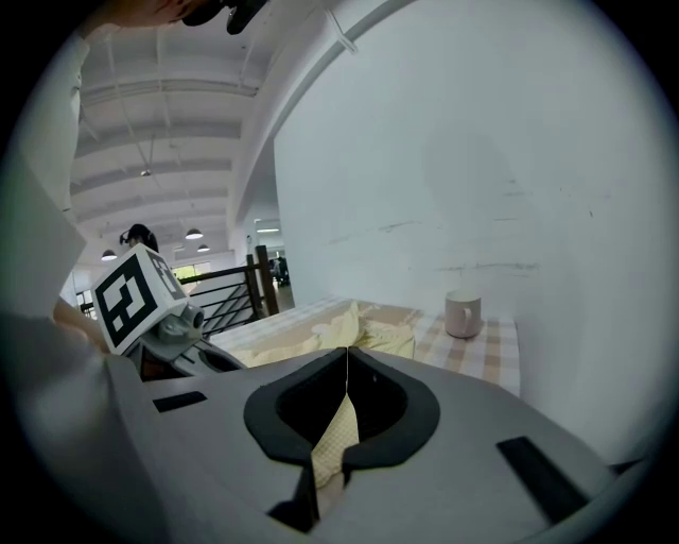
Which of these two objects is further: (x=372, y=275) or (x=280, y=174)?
(x=280, y=174)

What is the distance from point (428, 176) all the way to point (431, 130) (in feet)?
0.487

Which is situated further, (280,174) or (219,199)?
(219,199)

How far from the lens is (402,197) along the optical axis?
1.547ft

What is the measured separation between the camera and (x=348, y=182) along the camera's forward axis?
62.6cm

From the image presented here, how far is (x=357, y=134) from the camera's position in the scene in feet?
1.763

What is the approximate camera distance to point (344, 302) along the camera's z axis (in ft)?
2.350

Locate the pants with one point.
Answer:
(334, 429)

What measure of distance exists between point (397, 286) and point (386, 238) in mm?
173

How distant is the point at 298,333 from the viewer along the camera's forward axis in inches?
18.63

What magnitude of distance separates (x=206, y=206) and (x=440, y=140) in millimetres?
6325

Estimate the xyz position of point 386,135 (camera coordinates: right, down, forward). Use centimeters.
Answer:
(14.4, -46.7, 45.1)

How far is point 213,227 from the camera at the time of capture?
14.685 feet

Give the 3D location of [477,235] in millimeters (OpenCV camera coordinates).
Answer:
(338, -89, 335)

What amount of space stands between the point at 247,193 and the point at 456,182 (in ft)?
9.152

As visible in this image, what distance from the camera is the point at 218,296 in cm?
247.9

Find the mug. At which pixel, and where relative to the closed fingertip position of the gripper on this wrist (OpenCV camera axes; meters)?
(463, 315), offset (0.254, 0.041, 0.179)

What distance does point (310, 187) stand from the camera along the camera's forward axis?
2.764ft

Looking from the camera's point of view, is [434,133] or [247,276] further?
[247,276]
